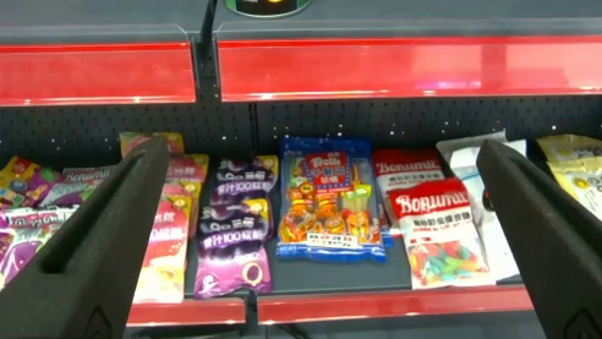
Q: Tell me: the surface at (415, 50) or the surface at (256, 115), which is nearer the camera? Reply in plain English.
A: The surface at (415, 50) is nearer.
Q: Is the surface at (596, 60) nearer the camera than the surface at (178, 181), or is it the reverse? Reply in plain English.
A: The surface at (596, 60) is closer to the camera.
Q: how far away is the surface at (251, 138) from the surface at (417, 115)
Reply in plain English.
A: About 29.9cm apart.
